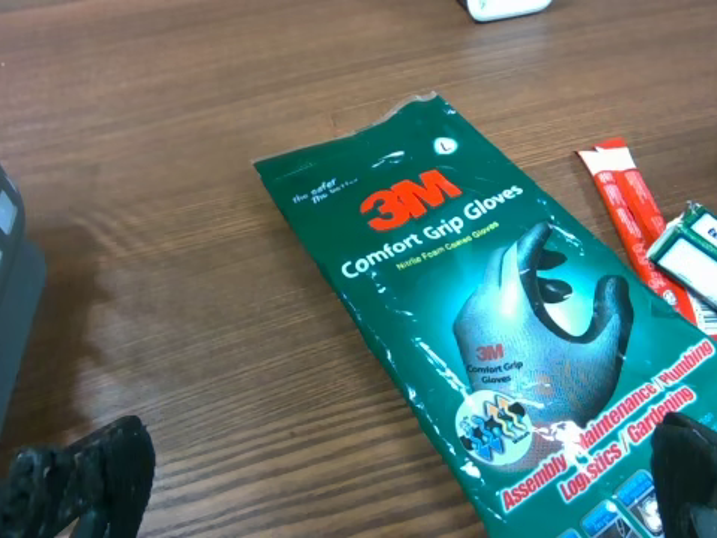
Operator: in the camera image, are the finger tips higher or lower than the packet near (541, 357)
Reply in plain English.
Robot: In the camera image, the finger tips appear lower than the packet near (541, 357).
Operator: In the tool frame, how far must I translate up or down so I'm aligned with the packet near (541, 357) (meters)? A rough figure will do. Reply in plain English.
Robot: The up/down offset of the packet near (541, 357) from the tool axis, in the gripper frame, is 0.06 meters down.
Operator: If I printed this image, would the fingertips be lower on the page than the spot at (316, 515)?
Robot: No.
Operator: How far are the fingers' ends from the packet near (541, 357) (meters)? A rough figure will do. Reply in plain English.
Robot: Measured at the fingertips, my distance to the packet near (541, 357) is 0.14 meters.
